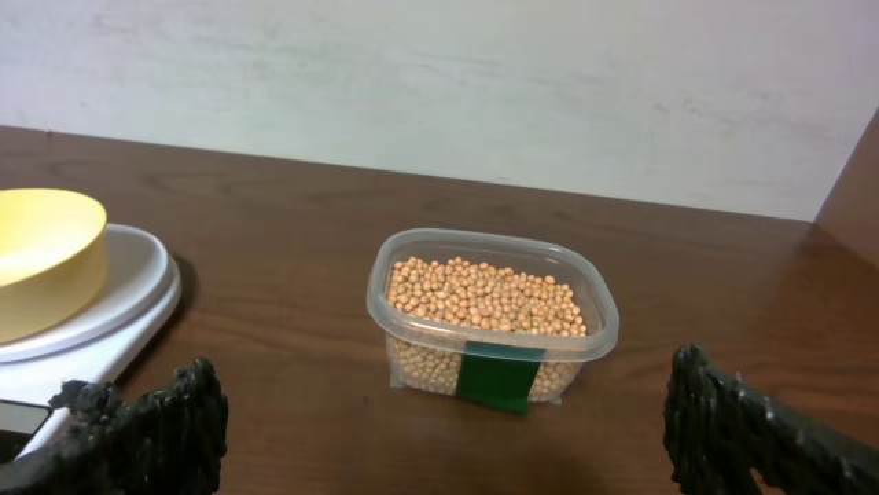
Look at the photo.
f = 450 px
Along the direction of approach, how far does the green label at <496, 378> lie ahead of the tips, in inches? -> 5.7 inches
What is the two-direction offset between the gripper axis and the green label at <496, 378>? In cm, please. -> right: 3.7 centimetres; down: 11.7 centimetres
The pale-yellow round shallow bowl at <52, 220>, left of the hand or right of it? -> left
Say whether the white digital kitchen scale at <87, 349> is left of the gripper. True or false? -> true
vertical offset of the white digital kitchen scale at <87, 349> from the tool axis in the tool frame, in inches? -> down: 3.7 inches
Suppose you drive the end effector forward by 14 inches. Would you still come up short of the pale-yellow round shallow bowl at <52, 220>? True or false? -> false
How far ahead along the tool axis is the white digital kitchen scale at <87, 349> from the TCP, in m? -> 0.140 metres
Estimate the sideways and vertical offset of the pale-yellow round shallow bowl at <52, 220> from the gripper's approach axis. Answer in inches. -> left: 10.3 inches; down: 1.5 inches
